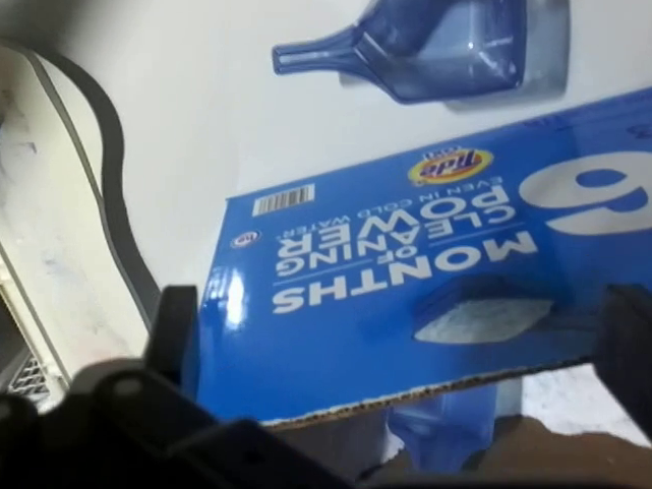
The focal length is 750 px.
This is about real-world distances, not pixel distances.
Prompt: How far would I have to move to get from the point at 594,428 to the point at 548,128 in a straight line?
Response: 175 millimeters

Prompt: Need depth of the similar blue scoop @ 452,37 from the camera. (Use missing if it's out of view.)
Response: 452 millimeters

Prompt: I'd like the distance from the camera to the translucent blue scooper @ 442,430. (Use missing if it's out of view.)
Response: 419 millimeters

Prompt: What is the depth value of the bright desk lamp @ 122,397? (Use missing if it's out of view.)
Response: missing

Prompt: Which is more close to camera, the point at 423,326 or the point at 576,144?
Response: the point at 423,326

